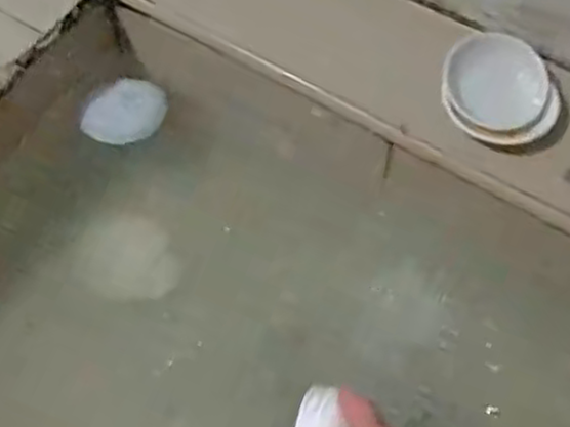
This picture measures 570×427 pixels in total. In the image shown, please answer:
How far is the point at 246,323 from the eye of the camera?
695 millimetres

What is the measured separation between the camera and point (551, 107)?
63.2 centimetres

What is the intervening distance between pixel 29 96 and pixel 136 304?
208mm

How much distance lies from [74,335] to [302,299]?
207 millimetres

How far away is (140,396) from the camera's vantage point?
26.69 inches

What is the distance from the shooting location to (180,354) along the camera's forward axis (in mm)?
691

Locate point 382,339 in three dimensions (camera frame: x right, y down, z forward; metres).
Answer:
(0.086, 0.110, 0.672)

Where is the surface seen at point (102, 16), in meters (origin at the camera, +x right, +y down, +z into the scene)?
(-0.171, -0.183, 0.724)

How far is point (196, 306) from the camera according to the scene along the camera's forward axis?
2.299 ft

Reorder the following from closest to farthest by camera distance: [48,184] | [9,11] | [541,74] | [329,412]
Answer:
1. [329,412]
2. [541,74]
3. [48,184]
4. [9,11]

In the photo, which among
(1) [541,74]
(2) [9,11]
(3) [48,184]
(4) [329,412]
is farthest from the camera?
(2) [9,11]

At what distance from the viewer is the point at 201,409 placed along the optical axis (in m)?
0.678

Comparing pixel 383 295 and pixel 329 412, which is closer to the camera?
pixel 329 412

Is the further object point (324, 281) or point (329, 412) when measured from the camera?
point (324, 281)

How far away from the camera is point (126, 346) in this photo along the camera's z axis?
689mm

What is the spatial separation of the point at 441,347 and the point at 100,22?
1.411ft

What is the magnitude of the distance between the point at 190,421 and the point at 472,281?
27.5cm

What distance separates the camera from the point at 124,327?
2.274 feet

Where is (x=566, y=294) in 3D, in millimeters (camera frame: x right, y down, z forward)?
(230, 66, 631)

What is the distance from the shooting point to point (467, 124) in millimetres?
628

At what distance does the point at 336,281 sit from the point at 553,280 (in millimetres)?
182

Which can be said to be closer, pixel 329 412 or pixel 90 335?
pixel 329 412

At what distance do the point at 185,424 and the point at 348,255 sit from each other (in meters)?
0.208
